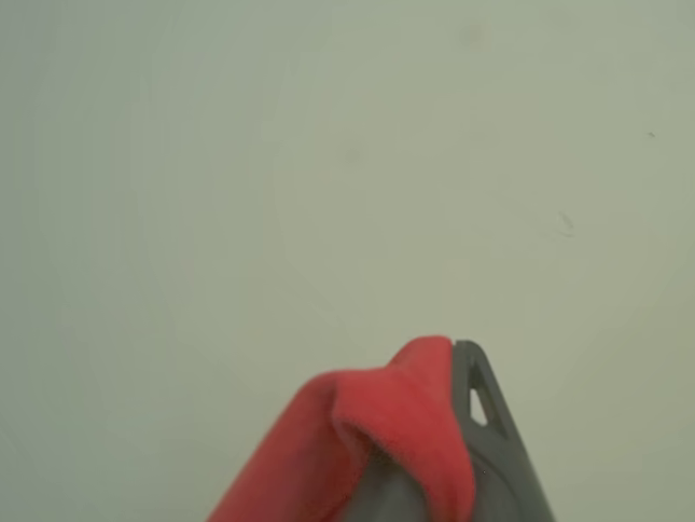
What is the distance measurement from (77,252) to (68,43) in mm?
149

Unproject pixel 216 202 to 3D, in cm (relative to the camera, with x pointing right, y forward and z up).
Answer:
(-10.0, 45.6, 4.3)

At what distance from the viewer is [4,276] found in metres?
0.460

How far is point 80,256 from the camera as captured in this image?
0.458 metres

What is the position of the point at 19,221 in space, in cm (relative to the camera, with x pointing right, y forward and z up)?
(-24.1, 45.7, 2.6)

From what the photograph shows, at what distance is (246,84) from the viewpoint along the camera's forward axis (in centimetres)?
44.7

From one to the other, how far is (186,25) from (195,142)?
8.2 centimetres

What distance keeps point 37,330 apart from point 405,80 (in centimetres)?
35.3

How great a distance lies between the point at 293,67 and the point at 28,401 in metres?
0.347

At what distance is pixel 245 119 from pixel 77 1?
132 millimetres

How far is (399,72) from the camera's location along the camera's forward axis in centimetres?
44.3

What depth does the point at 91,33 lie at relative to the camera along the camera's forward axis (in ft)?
1.450

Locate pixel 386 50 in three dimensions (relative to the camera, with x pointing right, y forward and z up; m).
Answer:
(0.033, 0.442, 0.164)

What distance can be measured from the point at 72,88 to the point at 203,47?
9.8cm

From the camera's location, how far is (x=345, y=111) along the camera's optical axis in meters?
0.448

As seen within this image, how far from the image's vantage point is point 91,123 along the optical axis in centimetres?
45.0

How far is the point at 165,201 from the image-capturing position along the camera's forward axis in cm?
45.6

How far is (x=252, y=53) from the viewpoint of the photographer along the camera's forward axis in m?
0.445
